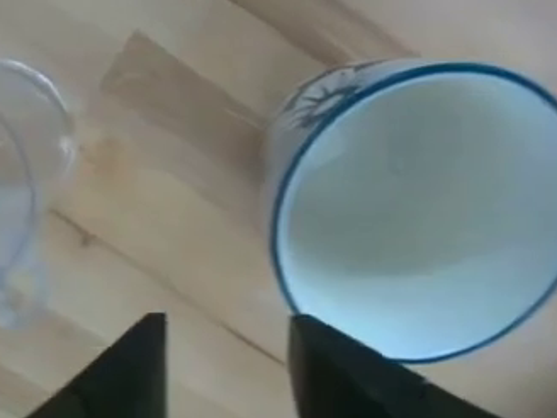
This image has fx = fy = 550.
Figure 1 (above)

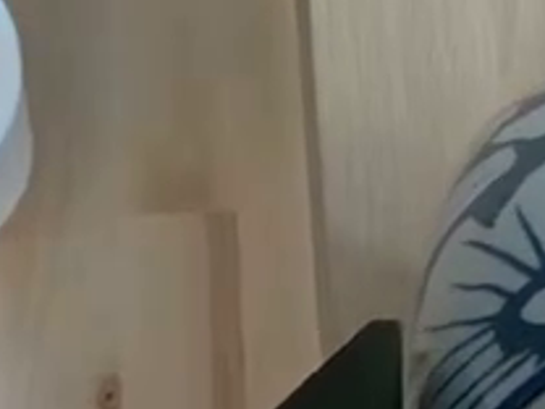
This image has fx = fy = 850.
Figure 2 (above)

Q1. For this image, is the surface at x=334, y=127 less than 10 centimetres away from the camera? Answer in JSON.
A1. {"value": false}

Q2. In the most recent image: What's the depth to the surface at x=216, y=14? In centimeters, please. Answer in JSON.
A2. {"value_cm": 35.5}

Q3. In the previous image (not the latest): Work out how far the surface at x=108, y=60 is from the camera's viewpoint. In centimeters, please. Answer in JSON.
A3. {"value_cm": 22.4}

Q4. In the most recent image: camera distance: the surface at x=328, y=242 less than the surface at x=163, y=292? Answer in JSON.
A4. {"value": true}

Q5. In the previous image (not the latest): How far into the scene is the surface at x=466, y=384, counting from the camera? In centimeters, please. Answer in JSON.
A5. {"value_cm": 29.4}

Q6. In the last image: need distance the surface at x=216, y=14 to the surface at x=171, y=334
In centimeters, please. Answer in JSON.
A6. {"value_cm": 12.9}

